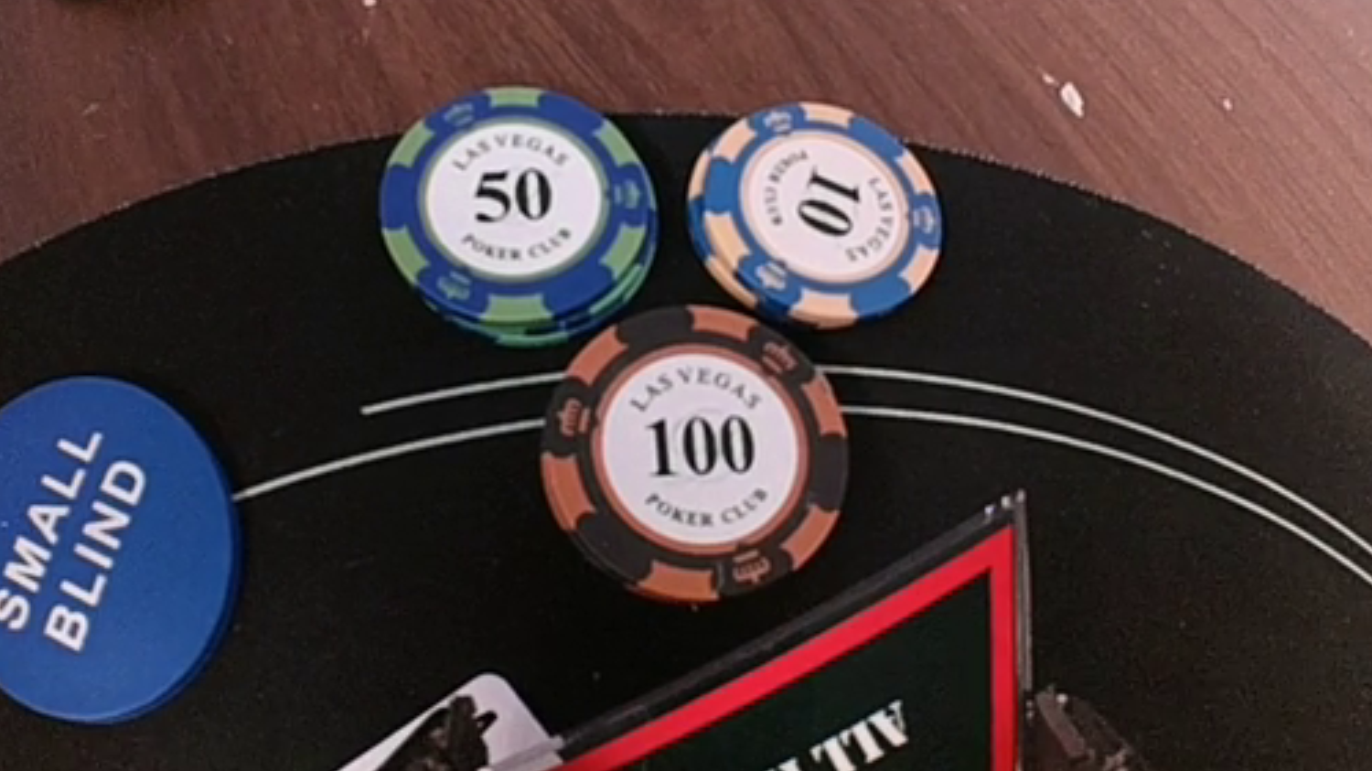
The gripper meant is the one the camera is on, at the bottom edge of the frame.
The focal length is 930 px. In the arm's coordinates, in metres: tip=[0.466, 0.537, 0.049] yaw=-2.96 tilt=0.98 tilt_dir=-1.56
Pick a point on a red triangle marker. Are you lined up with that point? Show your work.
Red triangle marker: pixel (802, 744)
Spot straight below the gripper: (762, 757)
Error right in the picture ~ 0.003 m
Error up in the picture ~ 0.001 m
Picture right, in the arm's axes = (cos(yaw), sin(yaw)) = (cos(-2.96), sin(-2.96)) = (-0.984, -0.181)
Picture up, in the arm's axes = (-sin(yaw), cos(yaw)) = (0.181, -0.984)
Move = error right * picture right + error up * picture up = 0.003 * (-0.984, -0.181) + 0.001 * (0.181, -0.984) = (-0.003, -0.002) m
Goal = tip + move = (0.466, 0.537) + (-0.003, -0.002) = (0.463, 0.535) m
Length of the move = sqrt((-0.003)**2 + (-0.002)**2) = 0.004 m
Lined up (within 0.02 m)? 0.004 < 0.02, so yes
